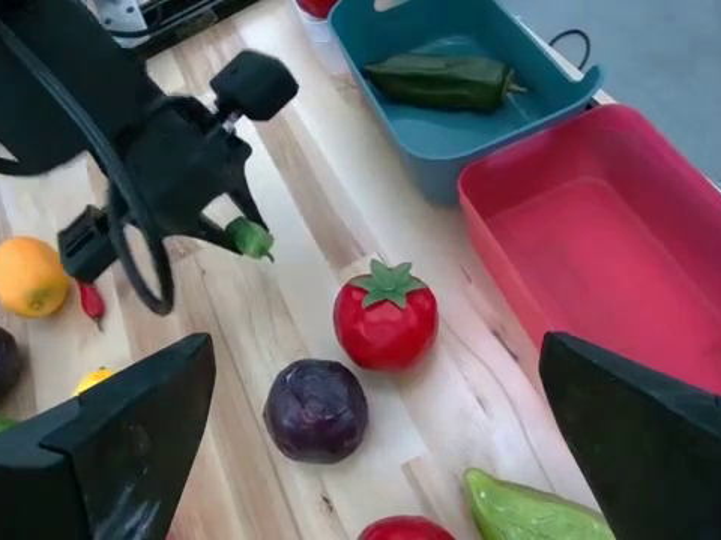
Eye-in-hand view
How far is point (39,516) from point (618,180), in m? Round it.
About 0.39 metres.
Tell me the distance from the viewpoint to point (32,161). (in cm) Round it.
Maybe 20 centimetres.
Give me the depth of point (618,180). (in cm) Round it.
Roughly 36 centimetres from the viewpoint.
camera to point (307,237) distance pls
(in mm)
The depth is 405 millimetres.
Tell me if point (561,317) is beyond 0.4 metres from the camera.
no
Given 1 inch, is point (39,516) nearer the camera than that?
no
